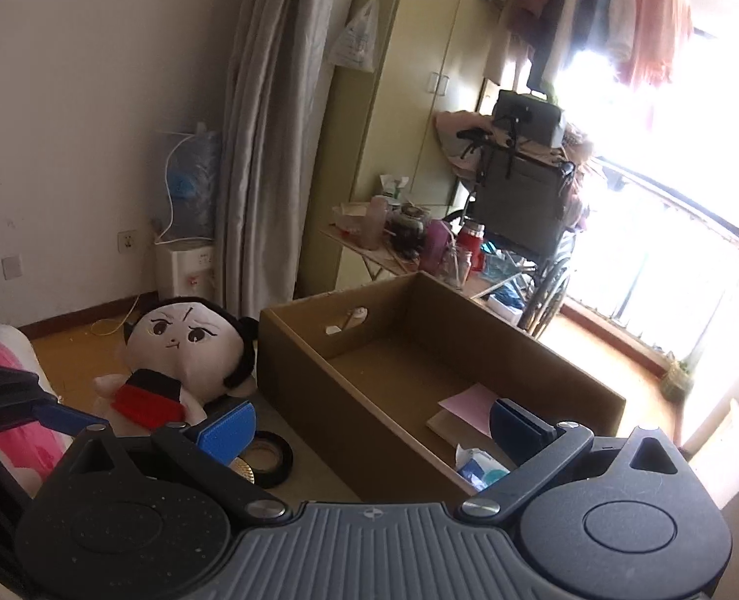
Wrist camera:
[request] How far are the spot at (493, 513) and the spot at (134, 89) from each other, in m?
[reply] about 1.417 m
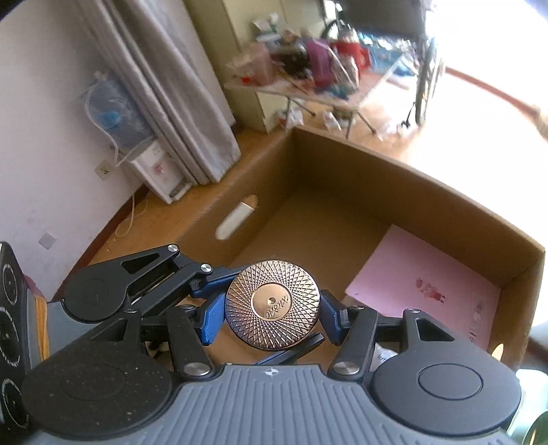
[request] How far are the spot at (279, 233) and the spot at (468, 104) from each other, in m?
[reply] about 1.691 m
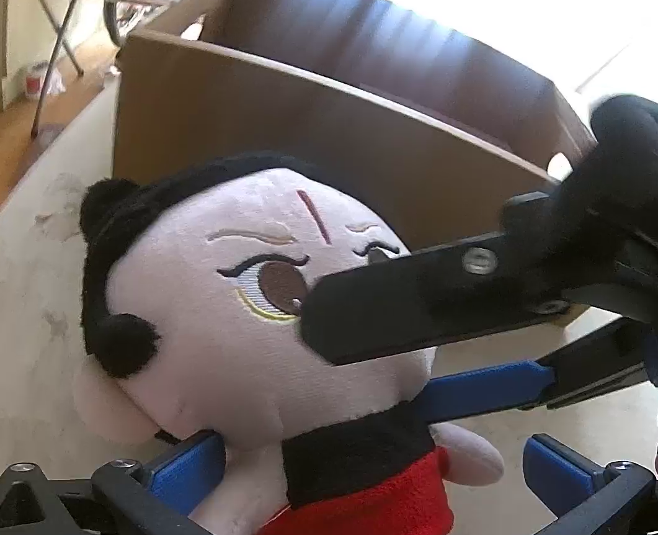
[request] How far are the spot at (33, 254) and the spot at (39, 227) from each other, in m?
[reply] about 0.021 m
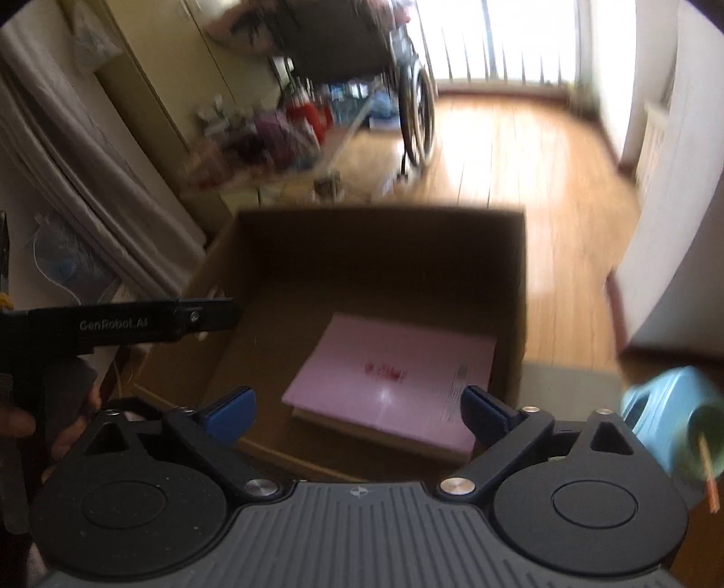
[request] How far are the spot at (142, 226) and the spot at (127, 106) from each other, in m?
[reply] about 0.497 m
